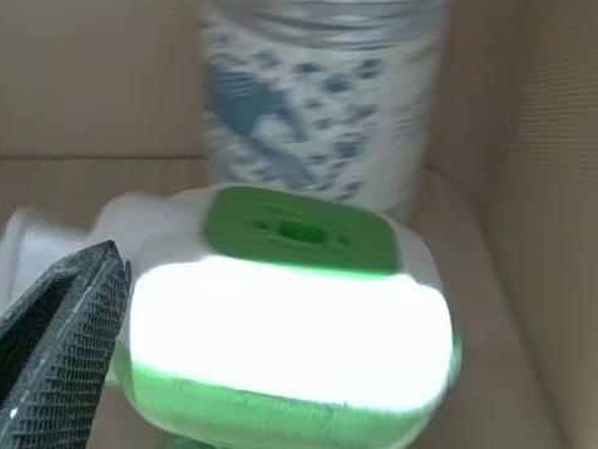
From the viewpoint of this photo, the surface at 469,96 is 0.271m away.
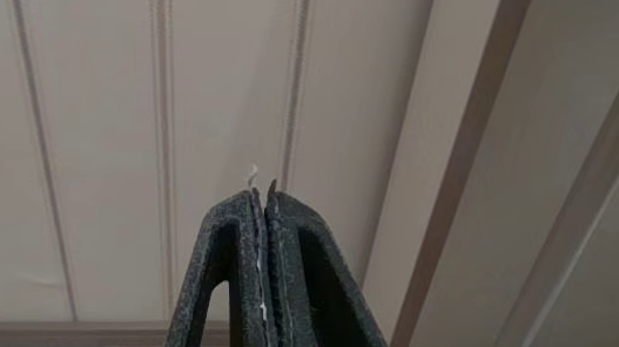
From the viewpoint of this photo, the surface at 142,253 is 0.889m away.
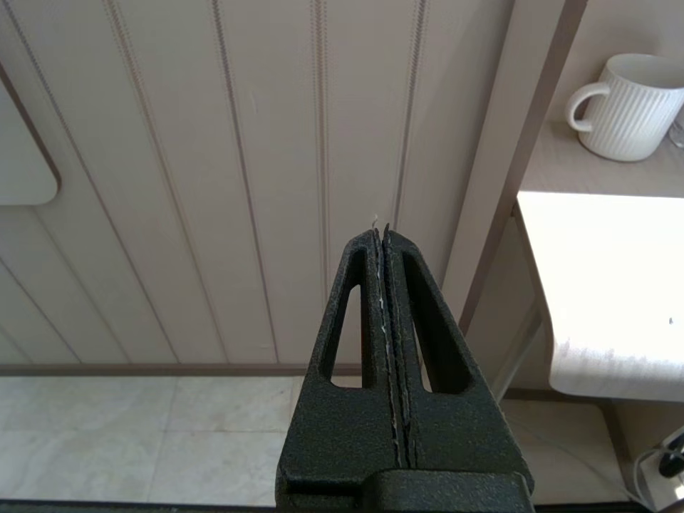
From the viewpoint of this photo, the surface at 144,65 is 0.617m away.
